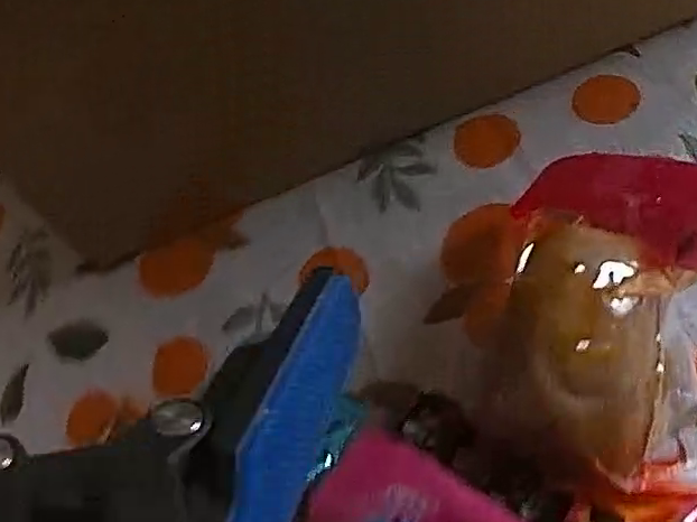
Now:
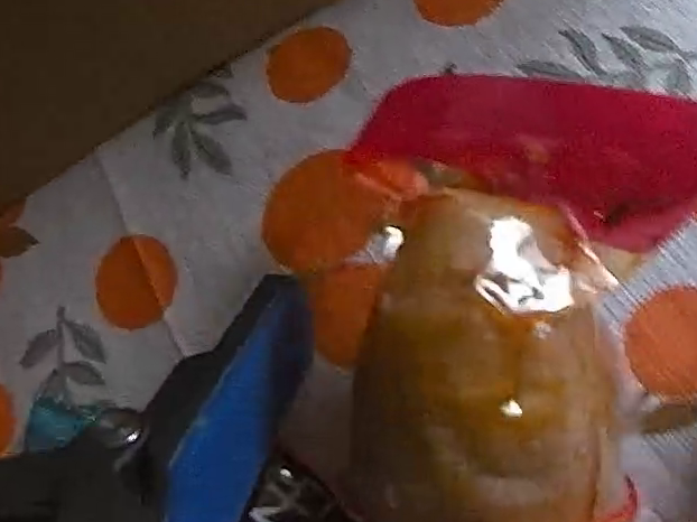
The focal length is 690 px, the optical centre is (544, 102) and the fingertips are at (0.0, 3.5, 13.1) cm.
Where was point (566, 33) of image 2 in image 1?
[682, 136]
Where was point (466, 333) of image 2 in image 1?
[562, 294]
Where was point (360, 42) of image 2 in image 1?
[528, 129]
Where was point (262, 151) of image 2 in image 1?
[446, 198]
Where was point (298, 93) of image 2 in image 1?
[478, 160]
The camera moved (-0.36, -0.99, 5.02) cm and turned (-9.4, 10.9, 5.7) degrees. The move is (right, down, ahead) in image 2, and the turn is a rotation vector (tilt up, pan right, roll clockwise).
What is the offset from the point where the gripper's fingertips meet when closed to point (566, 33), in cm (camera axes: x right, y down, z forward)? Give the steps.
Match in image 1: (682, 136)
Lens distortion: too large to triangulate
Depth by eye: about 15.1 cm
Right of the camera = (x - centre x) * depth / focal length = (566 - 544) * 15.1 / 690 = 0.5 cm
Down from the camera = (y - centre y) * depth / focal length = (33 - 102) * 15.1 / 690 = -1.5 cm
Offset = (right, down, depth) - fingertips = (0.5, -1.5, 15.1) - (0.0, 3.5, 13.1) = (0.5, -5.0, 2.0) cm
Between the fingers? no
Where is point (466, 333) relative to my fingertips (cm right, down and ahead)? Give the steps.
Match in image 1: (562, 294)
Lens distortion: small
With the camera's turn undone = (562, 294) rotated by (9.4, -10.9, -5.7) degrees = (444, 181)
Shift in y = 181 - 333 = -152 px
Pixels from centre = 181 - 102 = 79 px
Depth = (focal length * move down - pixels from centre * move ahead) / shift = (690 * (-0.99) - 79 * 5.02) / (-152) = (-683.1 - 396.58) / (-152) = -1079.68 / (-152) = 7.1 cm
Right of the camera = (x - centre x) * depth / focal length = (466 - 544) * 7.1 / 690 = -0.8 cm
Down from the camera = (y - centre y) * depth / focal length = (333 - 102) * 7.1 / 690 = 2.4 cm
Offset = (right, down, depth) - fingertips = (-0.8, 2.4, 7.1) - (0.0, 3.5, 13.1) = (-0.8, -1.1, -6.0) cm
Between the fingers? no
